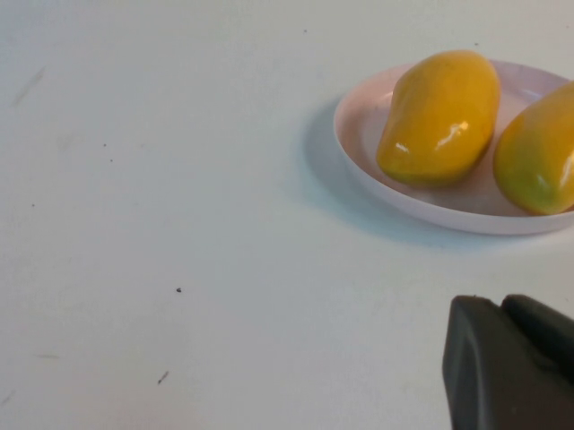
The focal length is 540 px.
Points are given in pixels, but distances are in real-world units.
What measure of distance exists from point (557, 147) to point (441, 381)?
0.427 feet

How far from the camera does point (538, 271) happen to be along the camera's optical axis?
28.7cm

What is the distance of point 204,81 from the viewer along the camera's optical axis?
1.485ft

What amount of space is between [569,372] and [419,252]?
0.729 feet

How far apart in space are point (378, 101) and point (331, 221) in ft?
0.439

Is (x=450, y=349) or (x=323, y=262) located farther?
(x=323, y=262)

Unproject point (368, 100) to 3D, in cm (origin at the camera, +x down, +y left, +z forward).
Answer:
(-9.4, -6.2, 40.4)

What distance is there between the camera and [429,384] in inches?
9.49

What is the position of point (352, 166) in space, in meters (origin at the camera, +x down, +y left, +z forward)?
(-0.037, -0.042, 0.328)

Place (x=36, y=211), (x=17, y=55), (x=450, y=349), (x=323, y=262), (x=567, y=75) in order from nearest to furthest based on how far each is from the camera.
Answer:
(x=450, y=349), (x=323, y=262), (x=36, y=211), (x=567, y=75), (x=17, y=55)

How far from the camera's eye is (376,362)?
25.0cm

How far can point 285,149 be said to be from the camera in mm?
378

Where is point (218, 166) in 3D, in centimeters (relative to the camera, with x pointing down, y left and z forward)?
(-4.1, 4.4, 36.6)

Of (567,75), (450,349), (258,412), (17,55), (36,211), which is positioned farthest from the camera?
(17,55)

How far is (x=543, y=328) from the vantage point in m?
0.095

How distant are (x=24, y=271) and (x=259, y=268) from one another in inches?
5.07

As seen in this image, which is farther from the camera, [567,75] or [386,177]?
[567,75]

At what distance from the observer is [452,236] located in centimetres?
30.9

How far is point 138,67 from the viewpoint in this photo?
1.563ft

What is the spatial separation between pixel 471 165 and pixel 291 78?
0.636ft

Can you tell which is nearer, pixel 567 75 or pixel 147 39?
pixel 567 75

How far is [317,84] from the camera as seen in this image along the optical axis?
1.454 ft

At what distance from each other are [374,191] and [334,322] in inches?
3.58
